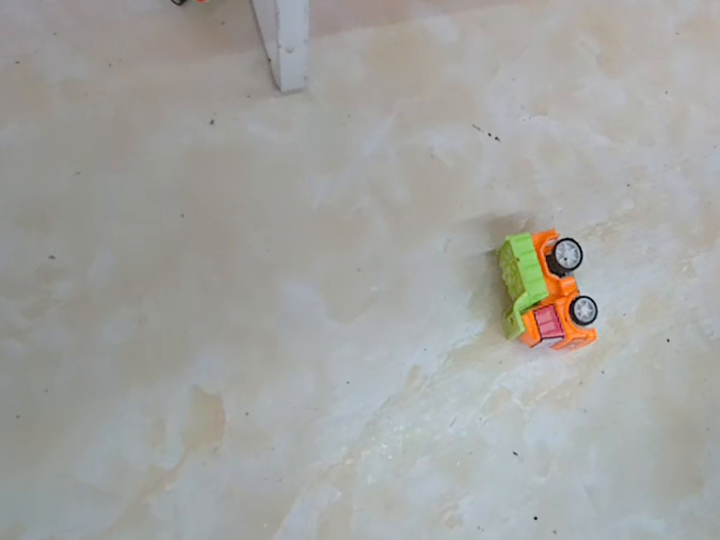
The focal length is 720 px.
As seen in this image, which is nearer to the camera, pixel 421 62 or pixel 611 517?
pixel 611 517

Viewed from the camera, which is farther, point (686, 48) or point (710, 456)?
point (686, 48)

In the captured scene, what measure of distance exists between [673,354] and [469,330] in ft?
0.313

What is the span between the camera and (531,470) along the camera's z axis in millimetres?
290

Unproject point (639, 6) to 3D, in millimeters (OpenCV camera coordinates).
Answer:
(148, -131, 348)

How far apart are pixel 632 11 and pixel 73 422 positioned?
0.301 metres

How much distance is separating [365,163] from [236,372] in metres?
0.094

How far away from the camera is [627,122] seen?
1.088 feet

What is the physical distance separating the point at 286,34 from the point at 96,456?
0.503 feet

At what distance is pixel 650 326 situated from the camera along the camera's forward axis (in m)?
0.308

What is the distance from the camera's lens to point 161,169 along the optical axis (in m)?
0.306

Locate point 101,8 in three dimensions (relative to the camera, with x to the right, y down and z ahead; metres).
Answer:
(-0.102, -0.103, 0.319)

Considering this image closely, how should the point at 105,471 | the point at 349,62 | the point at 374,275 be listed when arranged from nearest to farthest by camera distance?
the point at 105,471
the point at 374,275
the point at 349,62

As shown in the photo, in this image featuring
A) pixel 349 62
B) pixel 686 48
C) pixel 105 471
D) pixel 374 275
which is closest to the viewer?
pixel 105 471

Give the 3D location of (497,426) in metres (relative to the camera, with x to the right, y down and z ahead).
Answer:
(0.058, 0.059, 0.293)

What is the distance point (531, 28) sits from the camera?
13.34 inches

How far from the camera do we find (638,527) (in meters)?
0.288

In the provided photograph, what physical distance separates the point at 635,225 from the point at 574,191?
33mm

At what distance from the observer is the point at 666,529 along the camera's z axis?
0.946ft

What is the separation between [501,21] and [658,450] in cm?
20.1

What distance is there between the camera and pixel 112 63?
314 millimetres

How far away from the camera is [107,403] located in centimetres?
28.4

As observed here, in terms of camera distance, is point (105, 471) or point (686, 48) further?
point (686, 48)
